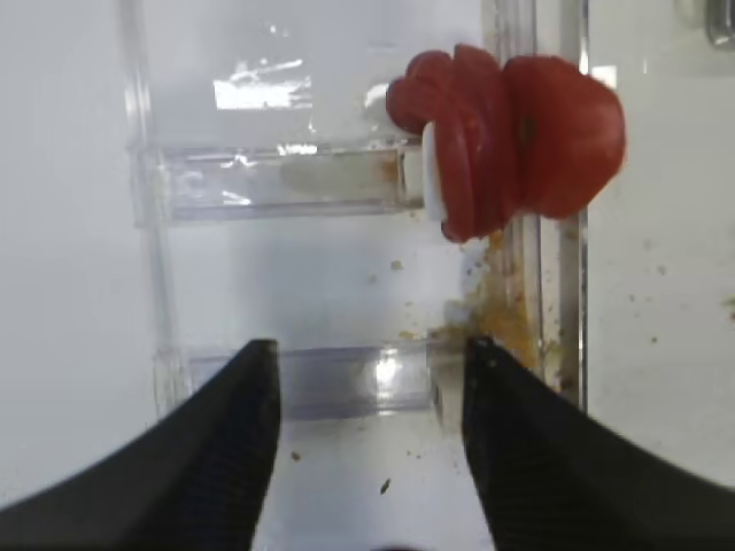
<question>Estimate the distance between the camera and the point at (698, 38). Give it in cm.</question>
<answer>About 25.7 centimetres</answer>
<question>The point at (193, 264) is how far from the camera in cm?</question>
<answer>About 27.1 centimetres</answer>
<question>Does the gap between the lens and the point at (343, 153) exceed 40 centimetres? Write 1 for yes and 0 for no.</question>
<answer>0</answer>
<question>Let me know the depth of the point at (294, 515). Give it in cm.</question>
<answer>About 29.0 centimetres</answer>
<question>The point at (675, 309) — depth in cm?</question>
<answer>About 27.3 centimetres</answer>
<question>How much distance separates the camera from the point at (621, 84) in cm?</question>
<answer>About 25.9 centimetres</answer>
